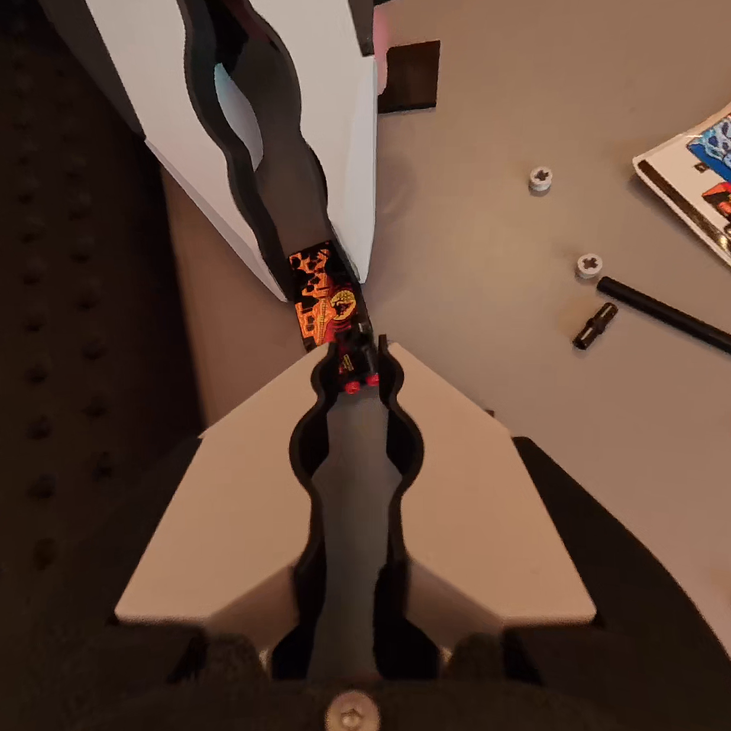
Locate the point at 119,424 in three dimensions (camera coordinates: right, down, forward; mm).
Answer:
(-83, 21, 157)

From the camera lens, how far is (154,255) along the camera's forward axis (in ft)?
0.63

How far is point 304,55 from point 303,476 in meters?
0.11

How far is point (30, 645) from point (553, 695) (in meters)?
0.06

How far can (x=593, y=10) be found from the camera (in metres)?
0.20

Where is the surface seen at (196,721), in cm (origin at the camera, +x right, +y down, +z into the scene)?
(-1.8, 3.7, 4.7)

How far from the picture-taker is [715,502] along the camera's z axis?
13.0 cm

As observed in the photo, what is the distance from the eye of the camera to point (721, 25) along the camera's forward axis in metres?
0.18

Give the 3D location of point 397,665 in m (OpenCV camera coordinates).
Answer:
(0.009, 0.086, 0.132)

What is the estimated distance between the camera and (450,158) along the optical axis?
0.19m

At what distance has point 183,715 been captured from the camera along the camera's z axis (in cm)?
4.7

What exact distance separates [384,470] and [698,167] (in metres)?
0.14

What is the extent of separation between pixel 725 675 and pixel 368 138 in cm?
14.1

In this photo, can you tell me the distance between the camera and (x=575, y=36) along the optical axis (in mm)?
195

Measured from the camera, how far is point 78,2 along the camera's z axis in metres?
0.13

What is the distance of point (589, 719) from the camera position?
48 millimetres
